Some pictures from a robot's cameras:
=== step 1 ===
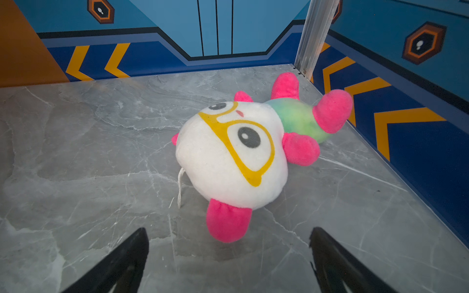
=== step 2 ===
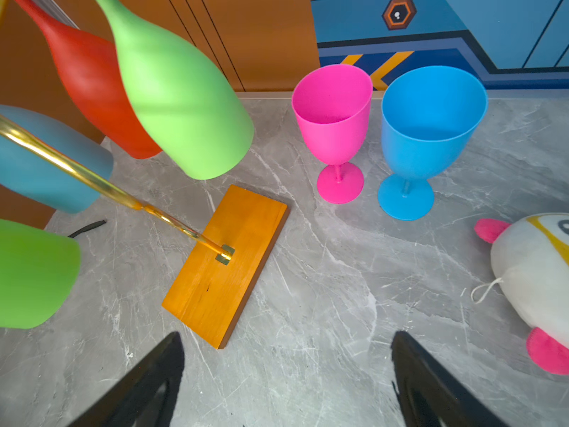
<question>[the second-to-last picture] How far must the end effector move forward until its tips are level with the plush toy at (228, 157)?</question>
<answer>53 millimeters</answer>
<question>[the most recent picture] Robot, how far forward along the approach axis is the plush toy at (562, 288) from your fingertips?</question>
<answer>89 millimeters</answer>
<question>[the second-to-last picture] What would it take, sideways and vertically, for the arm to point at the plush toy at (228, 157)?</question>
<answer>Right 1 millimeter / up 17 millimeters</answer>
